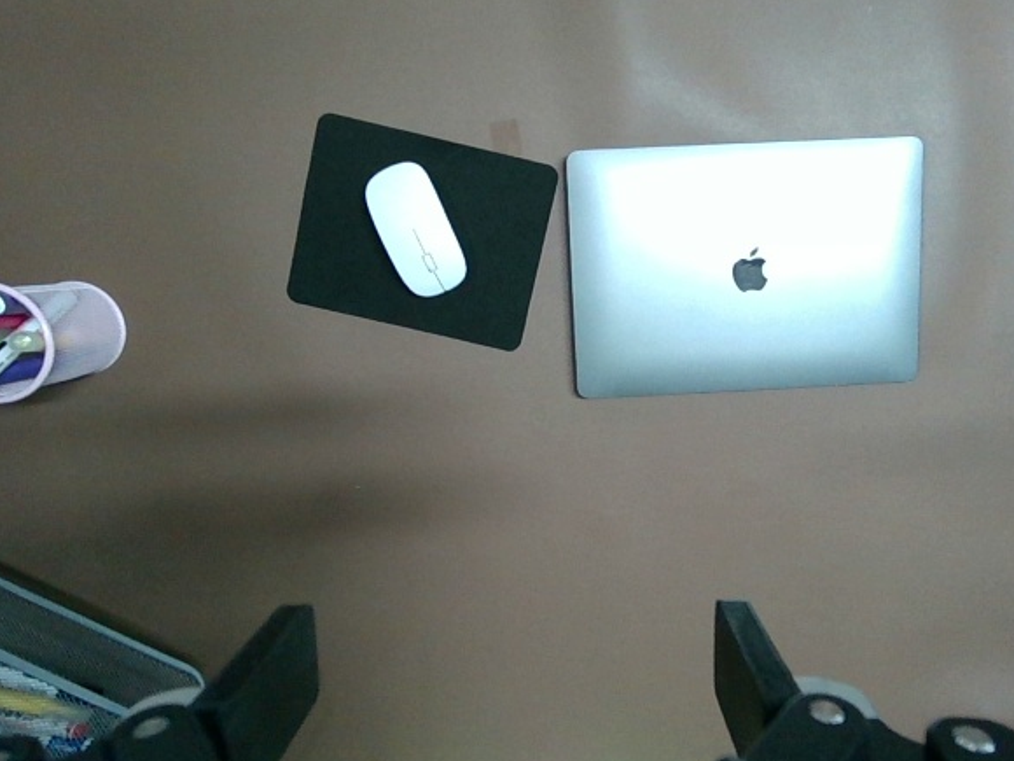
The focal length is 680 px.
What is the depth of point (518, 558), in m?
0.62
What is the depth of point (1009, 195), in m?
0.58
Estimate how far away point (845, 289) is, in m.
0.59
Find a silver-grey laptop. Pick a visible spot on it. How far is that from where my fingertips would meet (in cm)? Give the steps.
Where the fingertips would meet: at (518, 617), depth ≈ 16.4 cm
Silver-grey laptop: at (740, 266), depth ≈ 58.2 cm
Ahead = object depth - fingertip depth = 58.2 - 16.4 = 41.8 cm
Right of the fingertips ≈ 16.4 cm
Down from the fingertips ≈ -14.3 cm
Distance = sqrt(ahead^2 + right^2 + down^2) = sqrt(41.8^2 + 16.4^2 + (-14.3)^2) = 47.1 cm
